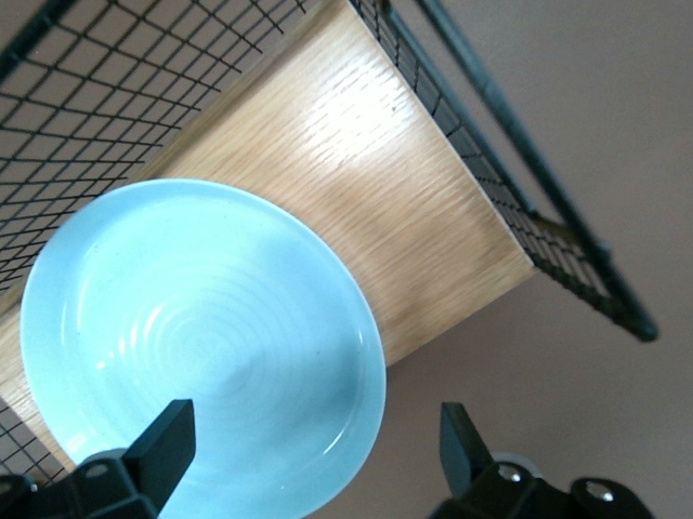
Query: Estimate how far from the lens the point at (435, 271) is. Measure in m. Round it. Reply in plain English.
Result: Relative to the camera, the point at (435, 271) sits at a depth of 0.20 meters.
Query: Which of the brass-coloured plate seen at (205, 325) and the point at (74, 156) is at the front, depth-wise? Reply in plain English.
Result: I can't see the brass-coloured plate here.
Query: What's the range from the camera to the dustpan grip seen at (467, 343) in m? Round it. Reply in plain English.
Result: I can't tell, because I don't see any dustpan grip.
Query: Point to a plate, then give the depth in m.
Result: (195, 346), 0.22 meters
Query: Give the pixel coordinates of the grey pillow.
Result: No grey pillow in view, so I can't say.
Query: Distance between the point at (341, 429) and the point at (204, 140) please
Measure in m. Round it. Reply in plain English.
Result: The vector from the point at (341, 429) to the point at (204, 140) has a length of 0.16 meters.
